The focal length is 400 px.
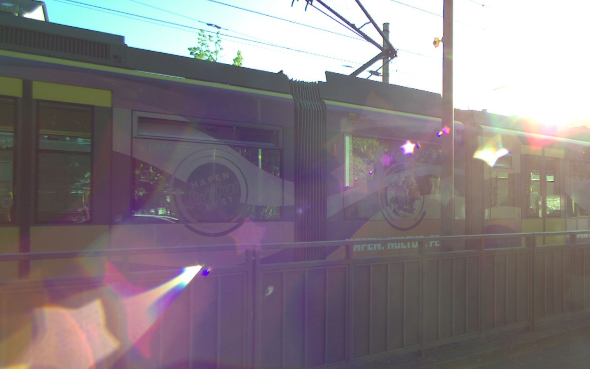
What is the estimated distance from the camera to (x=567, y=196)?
8.48 m

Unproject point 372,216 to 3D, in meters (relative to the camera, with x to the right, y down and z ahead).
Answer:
(1.19, 0.47, 6.01)

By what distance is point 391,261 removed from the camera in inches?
245

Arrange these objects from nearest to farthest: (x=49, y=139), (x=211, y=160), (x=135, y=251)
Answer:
(x=49, y=139) < (x=135, y=251) < (x=211, y=160)

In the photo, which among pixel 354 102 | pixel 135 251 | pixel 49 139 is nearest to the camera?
pixel 49 139

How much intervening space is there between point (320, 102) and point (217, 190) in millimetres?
1996

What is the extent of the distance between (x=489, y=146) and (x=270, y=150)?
4.51m

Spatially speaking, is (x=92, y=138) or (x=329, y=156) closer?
(x=92, y=138)

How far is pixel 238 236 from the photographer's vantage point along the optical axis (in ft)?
16.9

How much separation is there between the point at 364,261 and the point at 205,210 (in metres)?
2.60

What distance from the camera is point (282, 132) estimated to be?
5.53 m

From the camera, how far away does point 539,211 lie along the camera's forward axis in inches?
334

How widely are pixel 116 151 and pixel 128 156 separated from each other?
141mm

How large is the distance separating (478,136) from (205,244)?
536cm

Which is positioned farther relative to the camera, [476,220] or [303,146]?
[476,220]

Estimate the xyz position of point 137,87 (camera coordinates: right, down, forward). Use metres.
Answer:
(-1.80, -1.06, 4.71)

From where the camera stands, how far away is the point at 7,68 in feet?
13.8

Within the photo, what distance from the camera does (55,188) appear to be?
4.32 m

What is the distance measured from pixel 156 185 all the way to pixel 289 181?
1697 mm

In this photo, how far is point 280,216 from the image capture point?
547cm

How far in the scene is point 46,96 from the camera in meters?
4.30

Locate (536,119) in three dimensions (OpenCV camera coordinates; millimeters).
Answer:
(5371, -1399, 8485)
